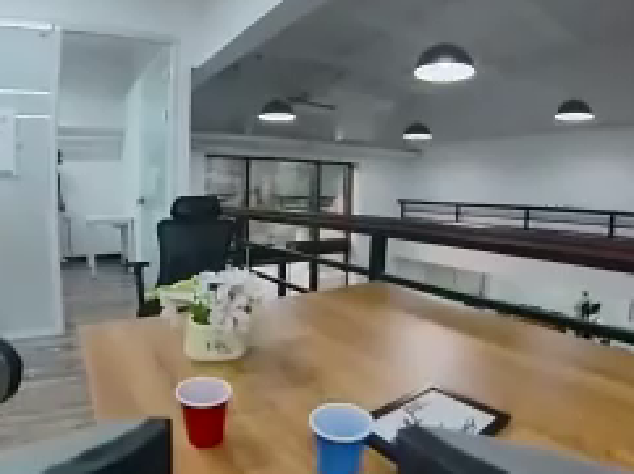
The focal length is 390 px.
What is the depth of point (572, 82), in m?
4.57
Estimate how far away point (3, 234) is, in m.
2.64
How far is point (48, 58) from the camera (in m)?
2.67
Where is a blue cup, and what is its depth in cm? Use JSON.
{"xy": [344, 430], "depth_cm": 45.4}
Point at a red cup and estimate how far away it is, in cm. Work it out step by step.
Location: (203, 396)
Opposite edges: (203, 378), (203, 446)
Apparent size = 446 - 378 = 68 px
Actual size ~ 9.4 cm
Depth = focal length * actual size / apparent size = 390 * 9.4 / 68 = 53.9 cm
